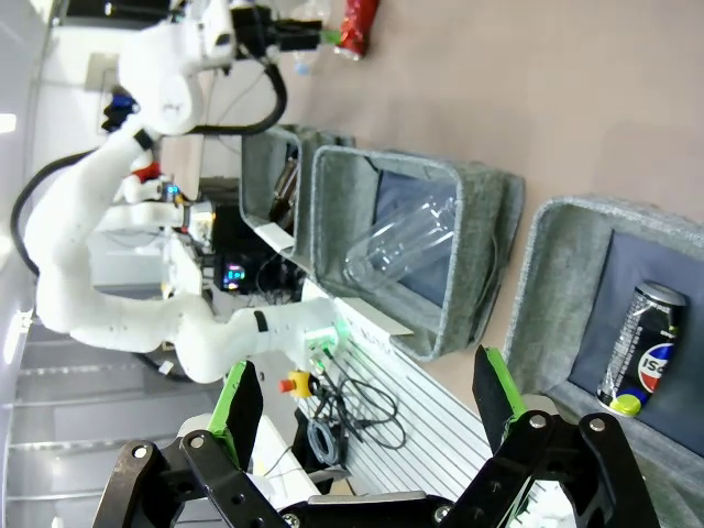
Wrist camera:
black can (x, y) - (638, 347)
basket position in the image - (550, 264)
